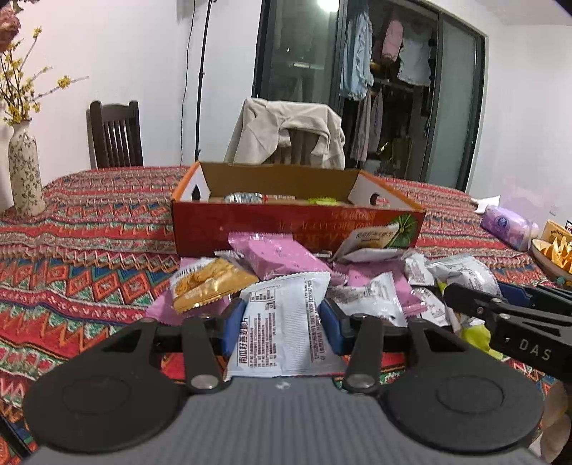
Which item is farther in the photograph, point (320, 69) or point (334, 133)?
point (320, 69)

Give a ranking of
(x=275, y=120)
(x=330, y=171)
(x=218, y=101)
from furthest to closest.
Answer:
(x=218, y=101)
(x=275, y=120)
(x=330, y=171)

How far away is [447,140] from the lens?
221.1 cm

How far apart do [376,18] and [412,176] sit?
222.8cm

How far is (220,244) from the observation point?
299mm

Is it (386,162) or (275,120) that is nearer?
(275,120)

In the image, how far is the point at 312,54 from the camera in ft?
5.886

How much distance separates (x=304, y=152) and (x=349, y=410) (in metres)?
1.318

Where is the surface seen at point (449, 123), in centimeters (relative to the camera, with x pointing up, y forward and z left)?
(114.9, 212.0, -165.3)

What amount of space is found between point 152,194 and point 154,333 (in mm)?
477

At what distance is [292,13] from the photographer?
1.581 metres

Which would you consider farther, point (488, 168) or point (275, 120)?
point (488, 168)

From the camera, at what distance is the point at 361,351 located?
75 millimetres

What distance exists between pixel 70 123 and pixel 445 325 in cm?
98.7

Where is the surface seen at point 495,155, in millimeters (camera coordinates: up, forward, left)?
(872, 2068, -2235)

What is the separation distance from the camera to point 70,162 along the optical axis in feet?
1.992

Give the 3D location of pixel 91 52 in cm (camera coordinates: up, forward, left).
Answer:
(62.6, 55.4, 65.0)

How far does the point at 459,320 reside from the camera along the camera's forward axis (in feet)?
0.657

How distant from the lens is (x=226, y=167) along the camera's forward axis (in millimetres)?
476

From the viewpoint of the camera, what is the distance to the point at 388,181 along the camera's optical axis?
2.572 feet

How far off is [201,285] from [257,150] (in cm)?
110.2

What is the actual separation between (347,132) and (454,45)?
1820 millimetres

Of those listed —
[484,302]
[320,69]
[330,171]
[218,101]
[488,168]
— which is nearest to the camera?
[484,302]
